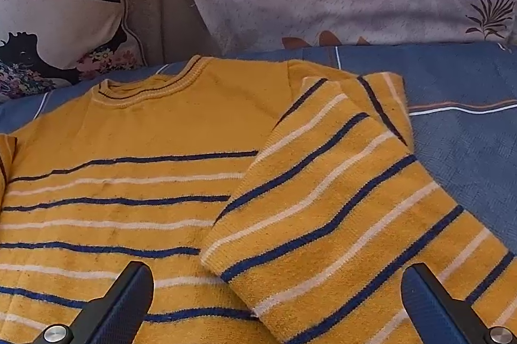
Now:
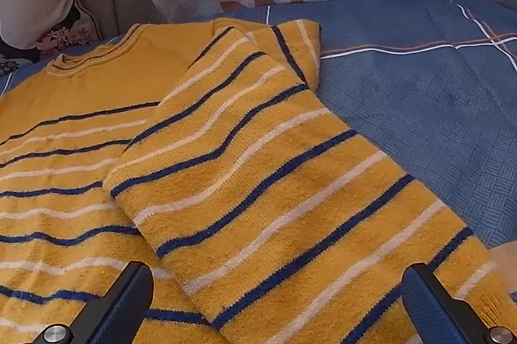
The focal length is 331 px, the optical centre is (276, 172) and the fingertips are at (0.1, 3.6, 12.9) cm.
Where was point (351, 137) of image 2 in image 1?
[461, 214]
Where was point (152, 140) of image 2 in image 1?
[253, 208]
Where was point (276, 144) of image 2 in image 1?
[399, 224]
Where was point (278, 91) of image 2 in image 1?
[391, 162]
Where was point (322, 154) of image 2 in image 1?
[440, 233]
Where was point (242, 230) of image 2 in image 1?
[370, 317]
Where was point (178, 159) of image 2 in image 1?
[291, 236]
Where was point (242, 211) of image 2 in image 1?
[368, 294]
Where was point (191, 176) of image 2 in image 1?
[307, 255]
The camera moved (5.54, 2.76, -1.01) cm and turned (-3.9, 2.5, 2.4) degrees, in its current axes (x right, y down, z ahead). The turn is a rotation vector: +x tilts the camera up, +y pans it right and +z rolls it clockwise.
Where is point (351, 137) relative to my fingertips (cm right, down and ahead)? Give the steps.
In image 1: (461, 214)
Lens distortion: too large to triangulate
Estimated depth ≈ 18.0 cm
Right of the camera = (x - centre x) · depth / focal length = (351 - 276) · 18.0 / 331 = 4.1 cm
Down from the camera = (y - centre y) · depth / focal length = (137 - 172) · 18.0 / 331 = -1.9 cm
From the fingertips = (right, down, depth) - fingertips = (4.1, -1.9, 18.0) - (0.1, 3.6, 12.9) = (4.0, -5.5, 5.1) cm
Between the fingers? no
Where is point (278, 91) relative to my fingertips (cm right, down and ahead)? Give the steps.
In image 1: (391, 162)
Lens distortion: small
With the camera's turn undone = (391, 162) rotated by (3.9, -2.5, -2.4) degrees = (375, 135)
Shift in x = 375 - 278 = 97 px
Pixels from centre = 375 - 276 = 99 px
Depth = (focal length · move right - pixels from centre · move ahead) / shift = (331 · 5.54 - 99 · (-1.01)) / 97 = (1833.74 - (-99.99)) / 97 = 1933.73 / 97 = 19.9 cm
Right of the camera = (x - centre x) · depth / focal length = (278 - 276) · 19.9 / 331 = 0.1 cm
Down from the camera = (y - centre y) · depth / focal length = (91 - 172) · 19.9 / 331 = -4.9 cm
From the fingertips = (right, down, depth) - fingertips = (0.1, -4.9, 19.9) - (0.1, 3.6, 12.9) = (0.0, -8.5, 7.0) cm
Between the fingers? no
